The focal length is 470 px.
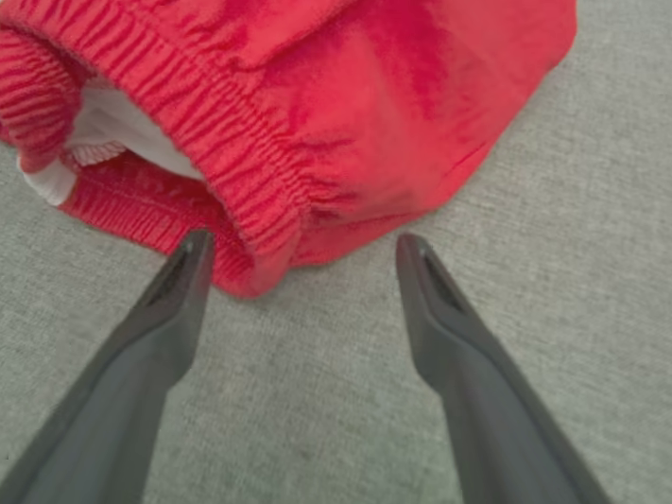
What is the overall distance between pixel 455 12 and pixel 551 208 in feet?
0.225

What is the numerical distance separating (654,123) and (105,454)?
0.647ft

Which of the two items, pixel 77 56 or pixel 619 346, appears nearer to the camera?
pixel 77 56

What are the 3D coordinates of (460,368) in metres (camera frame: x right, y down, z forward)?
(0.019, 0.018, 0.076)

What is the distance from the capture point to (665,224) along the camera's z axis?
0.493 ft

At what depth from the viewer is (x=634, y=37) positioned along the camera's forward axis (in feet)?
0.645

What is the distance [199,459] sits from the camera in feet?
0.388

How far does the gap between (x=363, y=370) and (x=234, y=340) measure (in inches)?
1.42

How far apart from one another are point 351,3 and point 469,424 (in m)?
0.091

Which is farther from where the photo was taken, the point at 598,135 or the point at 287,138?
the point at 598,135

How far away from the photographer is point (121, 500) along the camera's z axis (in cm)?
6.5

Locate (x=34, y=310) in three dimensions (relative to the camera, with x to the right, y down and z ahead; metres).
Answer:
(-0.089, 0.017, 0.132)

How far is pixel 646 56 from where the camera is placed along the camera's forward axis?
0.624 feet

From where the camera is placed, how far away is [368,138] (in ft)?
0.341

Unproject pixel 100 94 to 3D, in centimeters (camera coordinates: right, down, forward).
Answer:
(-5.9, -3.9, 10.9)

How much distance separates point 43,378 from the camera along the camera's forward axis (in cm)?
12.5

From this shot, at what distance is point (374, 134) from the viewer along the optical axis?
105mm

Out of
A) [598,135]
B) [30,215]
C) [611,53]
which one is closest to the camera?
[30,215]

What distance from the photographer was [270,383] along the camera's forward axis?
0.125 meters

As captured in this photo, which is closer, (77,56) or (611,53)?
(77,56)

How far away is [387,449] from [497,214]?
0.078m

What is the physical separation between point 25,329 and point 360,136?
0.110m

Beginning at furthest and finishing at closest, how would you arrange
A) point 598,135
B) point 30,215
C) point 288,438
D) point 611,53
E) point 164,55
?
point 611,53
point 598,135
point 30,215
point 288,438
point 164,55
